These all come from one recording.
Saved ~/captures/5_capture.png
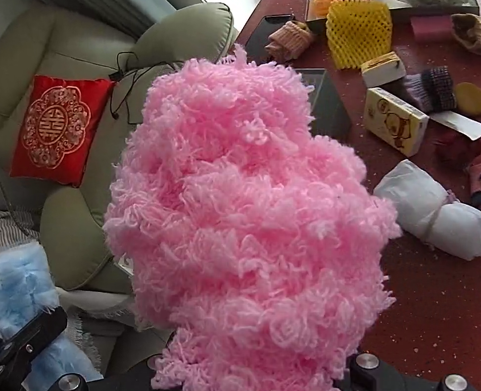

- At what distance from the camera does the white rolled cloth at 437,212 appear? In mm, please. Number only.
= 210
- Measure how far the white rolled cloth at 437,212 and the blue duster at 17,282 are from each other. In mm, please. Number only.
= 304
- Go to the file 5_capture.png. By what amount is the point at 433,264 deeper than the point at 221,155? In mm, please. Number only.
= 167
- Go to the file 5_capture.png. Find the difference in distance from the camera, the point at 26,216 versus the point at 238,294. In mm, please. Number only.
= 1122
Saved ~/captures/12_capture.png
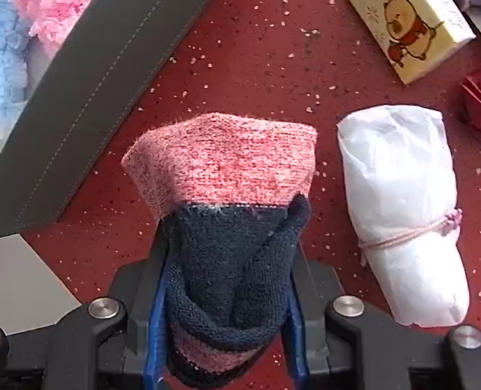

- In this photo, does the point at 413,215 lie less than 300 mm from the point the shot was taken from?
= Yes
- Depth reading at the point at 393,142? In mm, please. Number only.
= 182
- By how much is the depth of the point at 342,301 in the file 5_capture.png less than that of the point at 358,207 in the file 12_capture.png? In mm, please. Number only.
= 125
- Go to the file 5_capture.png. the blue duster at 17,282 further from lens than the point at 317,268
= Yes
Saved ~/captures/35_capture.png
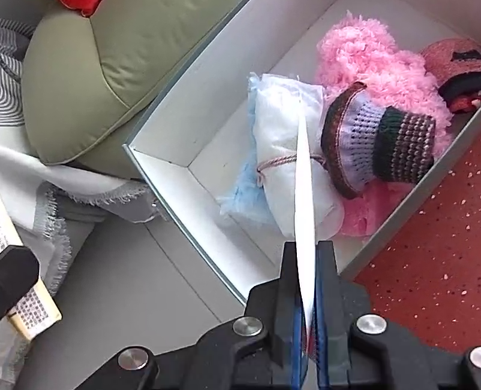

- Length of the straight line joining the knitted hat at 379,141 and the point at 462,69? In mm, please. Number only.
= 102
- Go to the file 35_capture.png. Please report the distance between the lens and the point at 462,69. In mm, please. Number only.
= 228
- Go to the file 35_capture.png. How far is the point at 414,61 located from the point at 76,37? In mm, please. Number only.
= 769
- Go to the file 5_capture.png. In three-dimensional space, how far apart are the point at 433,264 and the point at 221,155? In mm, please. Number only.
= 261
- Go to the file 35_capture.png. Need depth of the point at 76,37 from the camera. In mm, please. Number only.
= 743
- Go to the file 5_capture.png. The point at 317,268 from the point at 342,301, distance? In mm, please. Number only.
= 11
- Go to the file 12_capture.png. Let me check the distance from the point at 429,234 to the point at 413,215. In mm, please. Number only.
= 15
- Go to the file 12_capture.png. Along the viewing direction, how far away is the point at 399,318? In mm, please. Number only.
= 198
